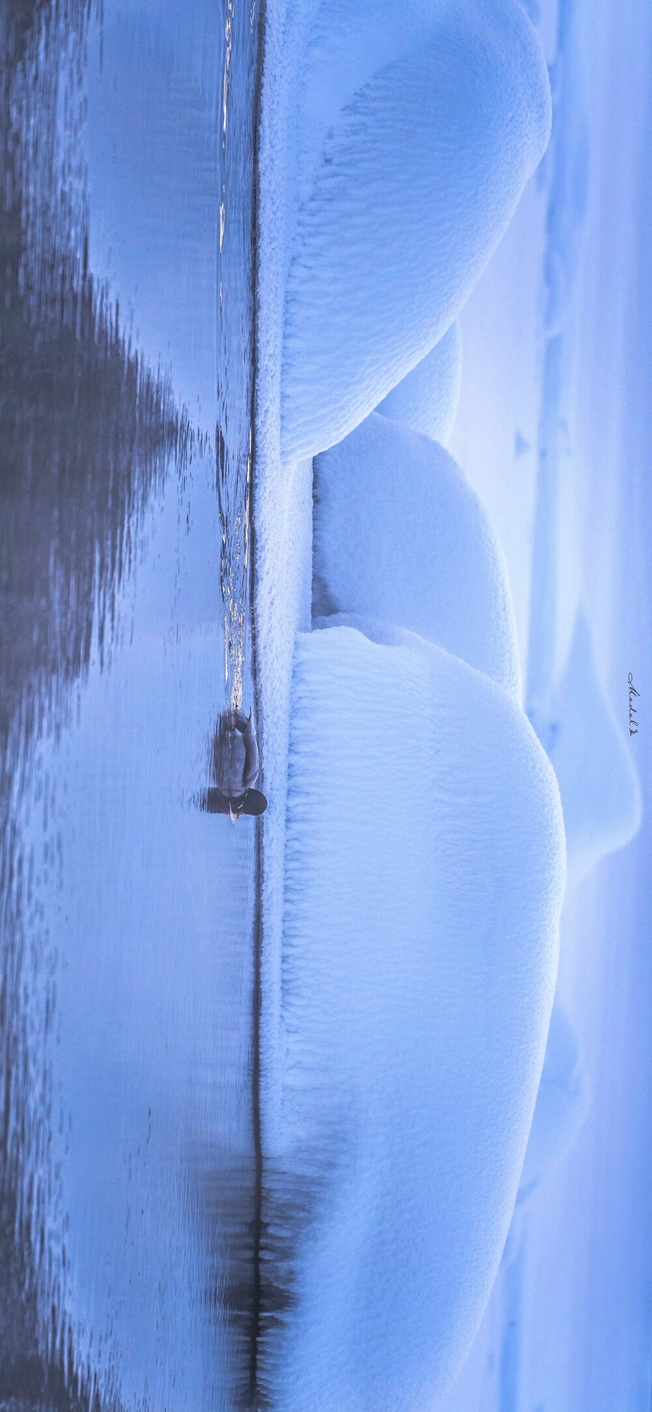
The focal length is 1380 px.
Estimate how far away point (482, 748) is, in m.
4.080
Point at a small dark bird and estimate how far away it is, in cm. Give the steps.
Location: (235, 768)
Edge pixels: (233, 818), (236, 710)
Size in pixels = √((236 - 233)² + (818 - 710)²) = 108 px
Actual size ≈ 25.0 cm
Depth = focal length × actual size / size in pixels = 1380 × 25.0 / 108 = 319.4 cm
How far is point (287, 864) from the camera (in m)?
3.737
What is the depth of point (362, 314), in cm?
347.0
